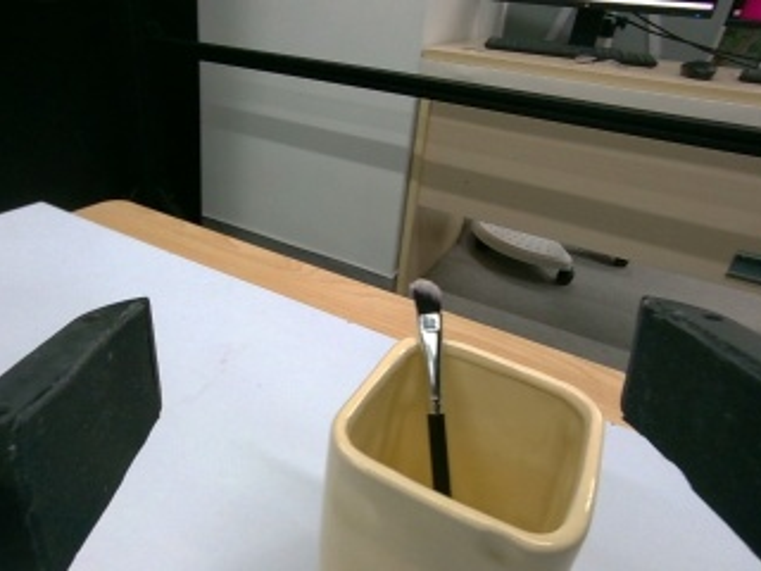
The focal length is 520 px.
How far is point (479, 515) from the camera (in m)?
0.14
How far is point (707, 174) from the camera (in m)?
1.09
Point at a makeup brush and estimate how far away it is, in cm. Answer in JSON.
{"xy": [426, 291], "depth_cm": 21.3}
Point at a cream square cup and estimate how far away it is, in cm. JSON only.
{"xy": [524, 424], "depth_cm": 21.0}
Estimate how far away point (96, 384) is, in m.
0.07
